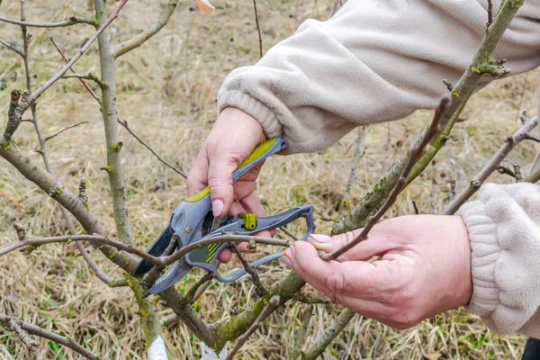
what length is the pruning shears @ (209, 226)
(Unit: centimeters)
21.2
